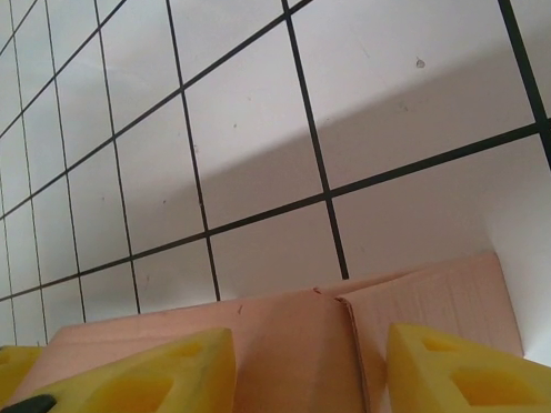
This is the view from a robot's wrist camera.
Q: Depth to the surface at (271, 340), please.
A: 104 millimeters
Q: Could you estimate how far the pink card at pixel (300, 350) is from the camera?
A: 98 millimeters
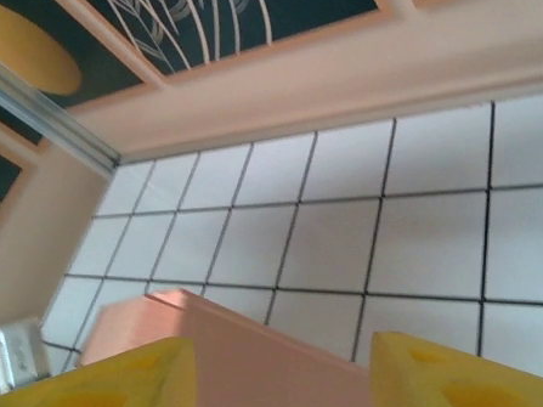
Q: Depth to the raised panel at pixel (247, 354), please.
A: 189 millimeters
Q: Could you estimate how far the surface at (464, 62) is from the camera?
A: 466 millimeters
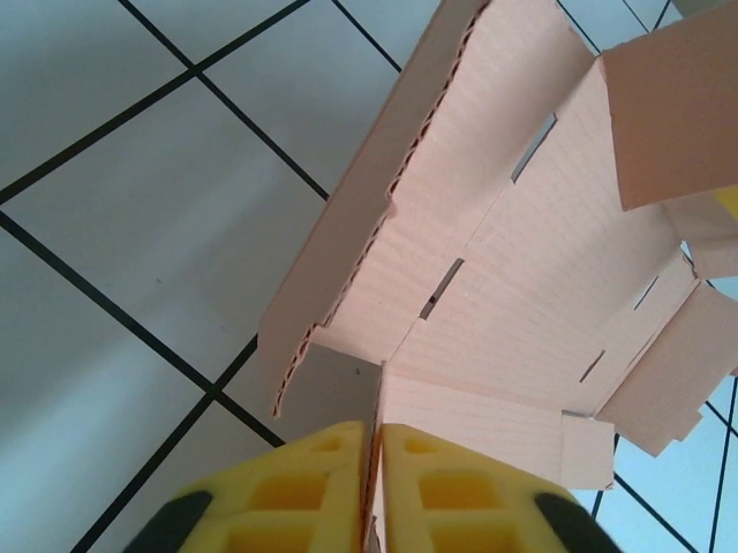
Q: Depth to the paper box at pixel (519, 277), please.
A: 149 millimeters
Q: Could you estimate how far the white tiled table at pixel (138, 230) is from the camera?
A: 175 millimeters
